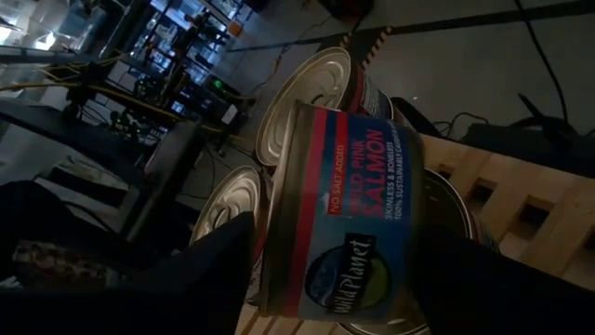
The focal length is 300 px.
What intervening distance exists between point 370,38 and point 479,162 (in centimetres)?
214.4

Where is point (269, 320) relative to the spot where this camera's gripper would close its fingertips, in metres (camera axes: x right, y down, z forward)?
(-0.037, 0.110, 0.146)

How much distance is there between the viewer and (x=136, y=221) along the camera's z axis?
1019 mm

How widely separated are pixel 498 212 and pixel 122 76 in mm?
3567

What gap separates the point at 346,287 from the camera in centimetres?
9.1

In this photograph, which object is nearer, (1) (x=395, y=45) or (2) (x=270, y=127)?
(2) (x=270, y=127)

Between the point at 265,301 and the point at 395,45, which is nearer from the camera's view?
the point at 265,301

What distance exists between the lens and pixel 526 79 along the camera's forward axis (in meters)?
1.09

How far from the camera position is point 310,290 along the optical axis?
9.3 centimetres

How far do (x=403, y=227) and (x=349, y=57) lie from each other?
0.386 feet

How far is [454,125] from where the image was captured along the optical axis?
123.4 cm

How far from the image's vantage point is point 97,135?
3.172 ft

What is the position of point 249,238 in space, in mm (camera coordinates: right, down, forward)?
(-16, 22, 96)

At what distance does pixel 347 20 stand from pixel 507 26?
151.0 centimetres

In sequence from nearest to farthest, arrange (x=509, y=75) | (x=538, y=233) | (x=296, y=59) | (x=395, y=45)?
(x=538, y=233), (x=509, y=75), (x=395, y=45), (x=296, y=59)

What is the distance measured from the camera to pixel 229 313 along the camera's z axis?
8.0cm

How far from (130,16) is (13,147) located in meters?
1.87

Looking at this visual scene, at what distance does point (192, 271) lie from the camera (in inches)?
2.43

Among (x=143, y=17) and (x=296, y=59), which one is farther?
(x=143, y=17)

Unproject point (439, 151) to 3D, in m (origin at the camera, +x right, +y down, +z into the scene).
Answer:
(0.094, -0.012, 0.203)

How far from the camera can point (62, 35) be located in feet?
10.59

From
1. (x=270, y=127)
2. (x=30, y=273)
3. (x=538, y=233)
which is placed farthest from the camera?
(x=30, y=273)

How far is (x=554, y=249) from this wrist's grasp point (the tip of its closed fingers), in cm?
10.7

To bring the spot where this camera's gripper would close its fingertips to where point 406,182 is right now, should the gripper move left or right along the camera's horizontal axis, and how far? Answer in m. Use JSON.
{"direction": "right", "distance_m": 0.021}

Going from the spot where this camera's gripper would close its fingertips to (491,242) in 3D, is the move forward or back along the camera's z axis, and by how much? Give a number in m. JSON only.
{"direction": "forward", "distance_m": 0.034}

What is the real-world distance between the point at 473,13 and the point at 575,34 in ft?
1.67

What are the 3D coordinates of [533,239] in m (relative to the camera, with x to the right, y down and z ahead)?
(0.110, 0.033, 0.141)
